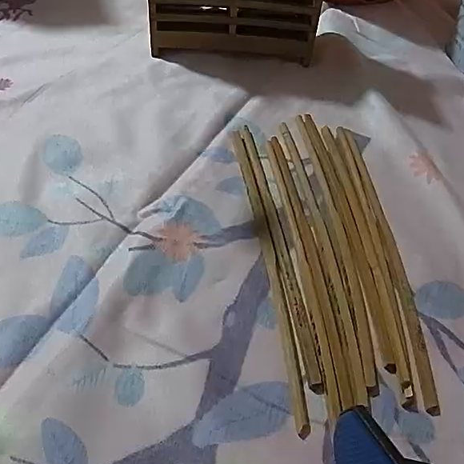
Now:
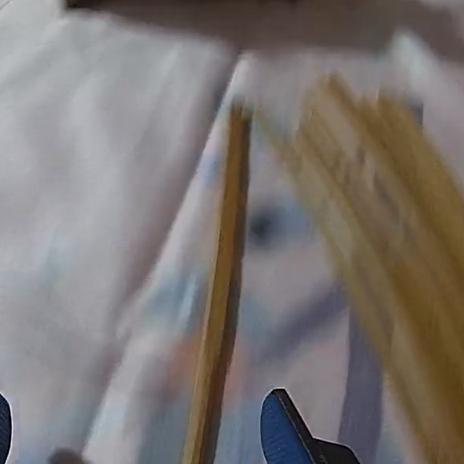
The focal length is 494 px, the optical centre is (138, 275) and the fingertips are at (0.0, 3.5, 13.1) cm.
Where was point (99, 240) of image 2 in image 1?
[139, 176]
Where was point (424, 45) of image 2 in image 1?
[386, 102]
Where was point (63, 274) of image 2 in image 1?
[116, 189]
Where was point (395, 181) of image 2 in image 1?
[324, 175]
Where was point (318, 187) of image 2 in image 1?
[272, 170]
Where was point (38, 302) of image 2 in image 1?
[99, 199]
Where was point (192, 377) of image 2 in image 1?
[165, 242]
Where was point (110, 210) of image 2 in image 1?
[148, 164]
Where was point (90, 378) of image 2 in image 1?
[114, 236]
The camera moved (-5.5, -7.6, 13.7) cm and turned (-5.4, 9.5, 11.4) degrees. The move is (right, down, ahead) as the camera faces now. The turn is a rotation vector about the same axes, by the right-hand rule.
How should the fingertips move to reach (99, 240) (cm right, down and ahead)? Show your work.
Same point in image 1: (139, 176)
Lens distortion: small
Corrected for the turn = (139, 176) rotated by (5.4, -9.5, -11.4) degrees = (31, 135)
Parallax in y = 135 - 240 = -105 px
Pixels from centre = 135 - 275 = -140 px
Depth = (focal length · move down - pixels from centre · move ahead) / parallax = (494 · (-7.6) - (-140) · 13.7) / (-105) = (-3754.4 - (-1918)) / (-105) = -1836.4 / (-105) = 17.5 cm
Right of the camera = (x - centre x) · depth / focal length = (99 - 138) · 17.5 / 494 = -1.4 cm
Down from the camera = (y - centre y) · depth / focal length = (240 - 275) · 17.5 / 494 = -1.2 cm
From the fingertips = (right, down, depth) - fingertips = (-1.4, -1.2, 17.5) - (0.0, 3.5, 13.1) = (-1.4, -4.7, 4.4) cm
Between the fingers? no
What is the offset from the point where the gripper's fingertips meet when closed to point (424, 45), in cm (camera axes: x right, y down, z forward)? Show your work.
Same point in image 1: (386, 102)
Lens distortion: too large to triangulate
Depth ≈ 23.0 cm
Right of the camera ≈ 16.7 cm
Down from the camera ≈ -13.4 cm
From the fingertips = (right, down, depth) - fingertips = (16.7, -13.4, 23.0) - (0.0, 3.5, 13.1) = (16.7, -16.9, 9.9) cm
Between the fingers? no
